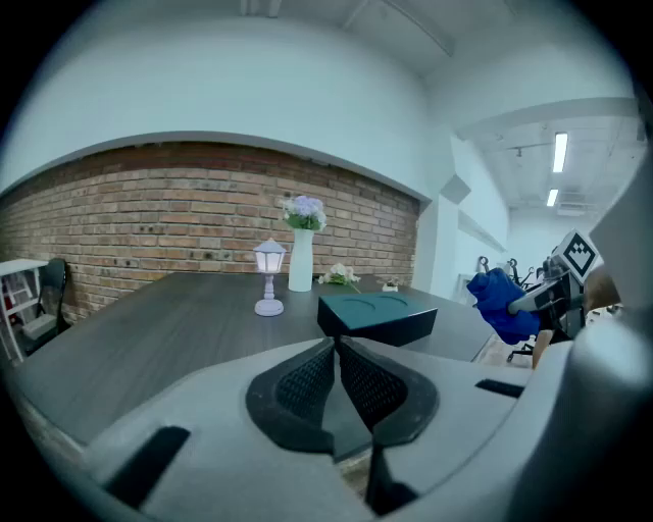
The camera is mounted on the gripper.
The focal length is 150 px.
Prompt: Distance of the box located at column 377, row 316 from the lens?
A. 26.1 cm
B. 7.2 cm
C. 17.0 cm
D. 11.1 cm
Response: A.

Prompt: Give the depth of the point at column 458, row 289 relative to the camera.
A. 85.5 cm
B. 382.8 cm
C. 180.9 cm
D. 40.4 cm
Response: C.

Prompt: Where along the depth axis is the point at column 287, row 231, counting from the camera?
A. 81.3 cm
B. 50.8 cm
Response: A.

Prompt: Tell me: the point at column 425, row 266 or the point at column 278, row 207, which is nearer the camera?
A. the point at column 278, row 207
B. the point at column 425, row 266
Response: A.

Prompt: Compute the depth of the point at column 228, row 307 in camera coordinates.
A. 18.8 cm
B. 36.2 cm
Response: B.

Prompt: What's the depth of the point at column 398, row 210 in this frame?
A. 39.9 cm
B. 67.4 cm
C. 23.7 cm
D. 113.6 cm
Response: D.

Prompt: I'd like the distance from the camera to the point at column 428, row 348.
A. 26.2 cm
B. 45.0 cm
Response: A.

